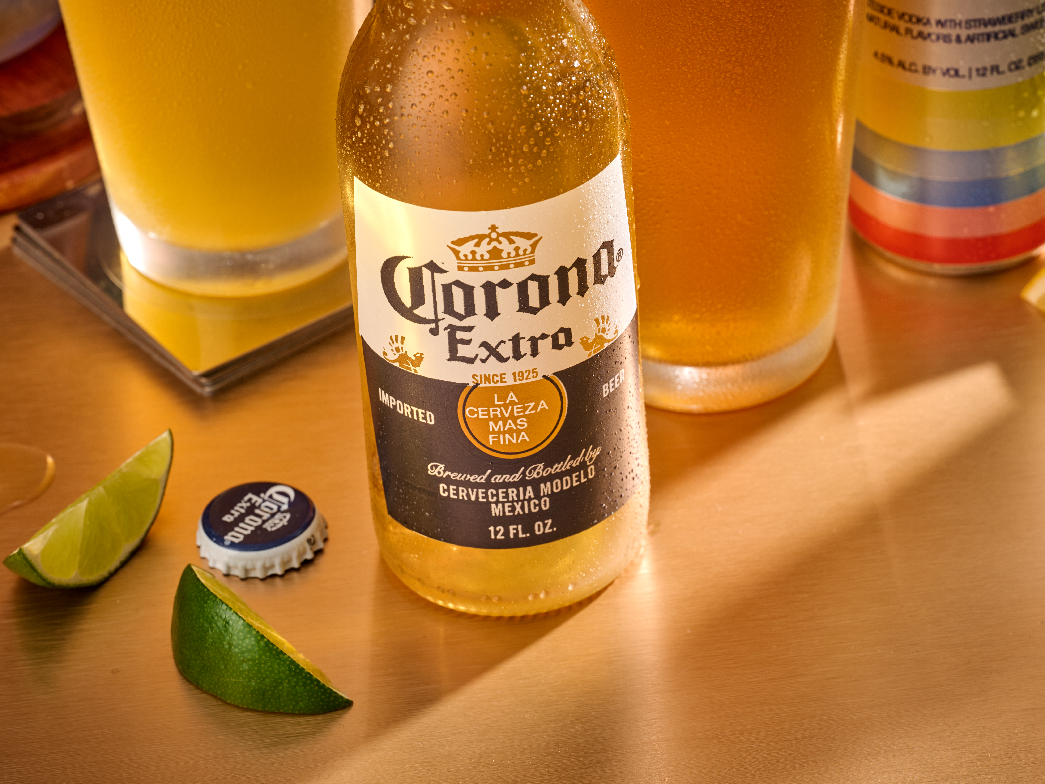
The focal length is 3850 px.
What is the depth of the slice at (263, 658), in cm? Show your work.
Endpoints: (187, 564), (346, 707)
True span ≈ 4.6 cm
Apparent span = sqrt((346 - 187)^2 + (707 - 564)^2) = 214 px
Depth = focal length * true span / apparent span = 3850 * 4.6 / 214 = 82.8 cm
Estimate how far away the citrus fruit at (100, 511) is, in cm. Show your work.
Endpoints: (7, 567), (171, 434)
True span ≈ 4.7 cm
Apparent span = sqrt((171 - 7)^2 + (567 - 434)^2) = 211 px
Depth = focal length * true span / apparent span = 3850 * 4.7 / 211 = 85.8 cm
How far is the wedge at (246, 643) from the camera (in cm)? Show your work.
Endpoints: (187, 564), (347, 707)
True span ≈ 4.6 cm
Apparent span = sqrt((347 - 187)^2 + (707 - 564)^2) = 215 px
Depth = focal length * true span / apparent span = 3850 * 4.6 / 215 = 82.4 cm
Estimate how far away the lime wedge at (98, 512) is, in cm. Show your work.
Endpoints: (7, 568), (170, 431)
True span ≈ 4.7 cm
Apparent span = sqrt((170 - 7)^2 + (568 - 431)^2) = 213 px
Depth = focal length * true span / apparent span = 3850 * 4.7 / 213 = 85.0 cm
